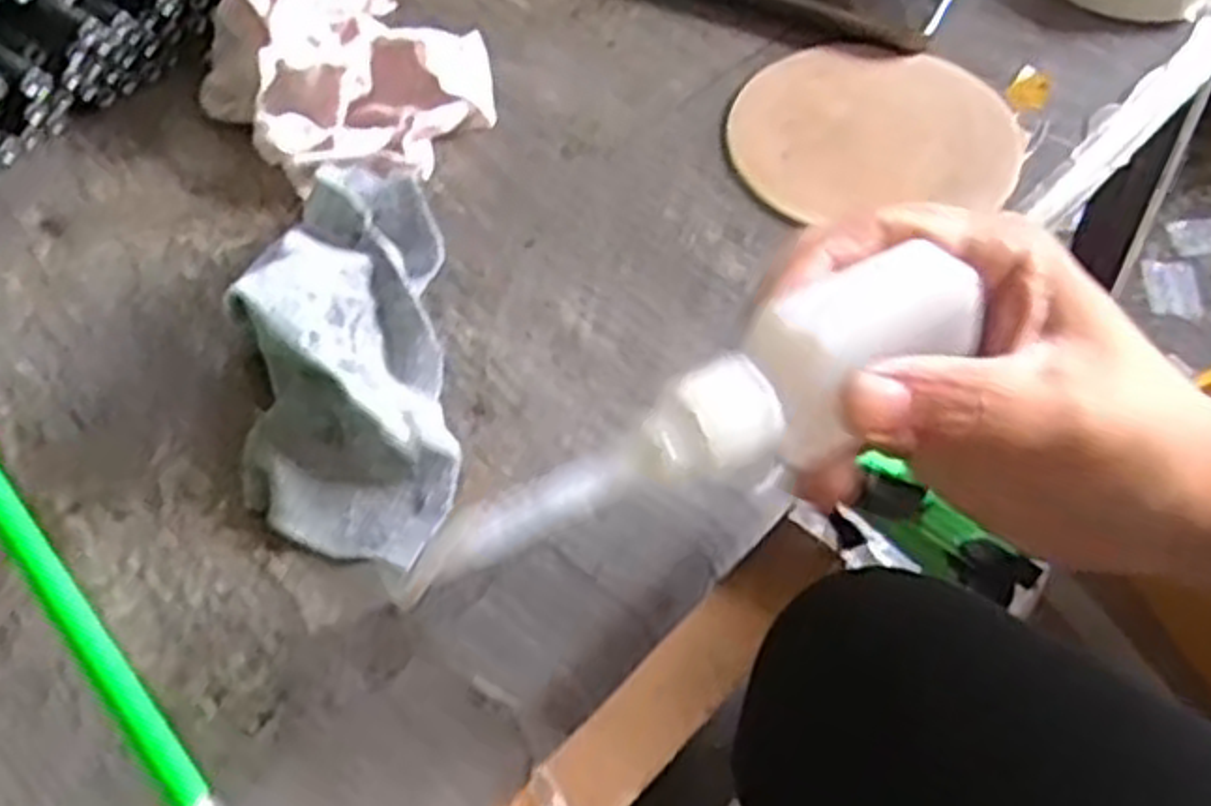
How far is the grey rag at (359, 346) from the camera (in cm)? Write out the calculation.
Edges: (331, 165), (362, 563)
Real size ≈ 11.6 cm
Apparent size = √((362 − 331)² + (563 − 165)²) = 399 px
Focal length ≈ 1180 px
Distance from the camera = focal length × real size ÷ apparent size = 1180 × 11.6 ÷ 399 = 34.3 cm
